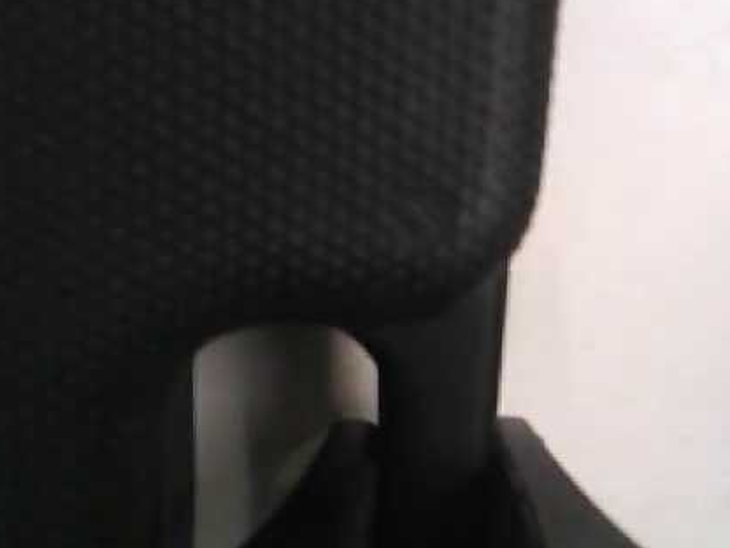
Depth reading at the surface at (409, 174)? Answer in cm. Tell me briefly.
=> Somewhere near 7.7 cm.
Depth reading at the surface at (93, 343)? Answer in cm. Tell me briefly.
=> Somewhere near 8.0 cm.
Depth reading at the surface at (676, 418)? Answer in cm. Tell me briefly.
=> Somewhere near 14.6 cm.
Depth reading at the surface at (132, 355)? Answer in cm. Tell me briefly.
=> Somewhere near 8.2 cm.
